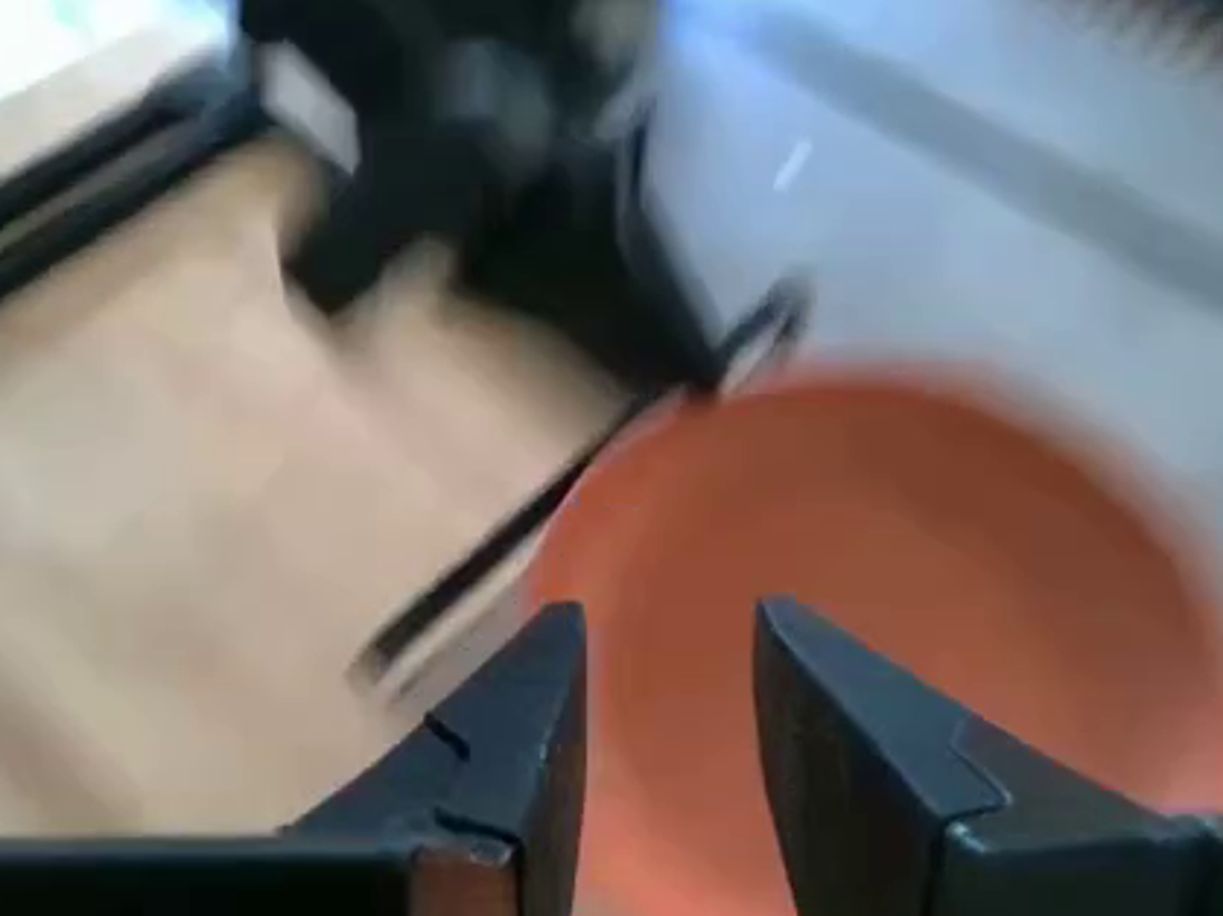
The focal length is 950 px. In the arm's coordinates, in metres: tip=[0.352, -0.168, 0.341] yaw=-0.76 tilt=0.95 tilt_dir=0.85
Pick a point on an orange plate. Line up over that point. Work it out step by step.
Orange plate: pixel (850, 491)
Spot straight below the gripper: (652, 893)
Offset right in the image ≈ 0.067 m
Offset up in the image ≈ 0.119 m
Image right, in the arm's axes = (cos(yaw), sin(yaw)) = (cos(-0.76), sin(-0.76)) = (0.725, -0.689)
Image up, in the arm's axes = (-sin(yaw), cos(yaw)) = (0.689, 0.725)
Move = offset right * image right + offset up * image up = 0.067 * (0.725, -0.689) + 0.119 * (0.689, 0.725) = (0.131, 0.040) m
Goal = tip + move = (0.352, -0.168) + (0.131, 0.040) = (0.483, -0.128) m
Length of the move = sqrt(0.131^2 + 0.040^2) = 0.137 m
Lined up before moving (within 0.02 m)? 0.137 >= 0.02, so no
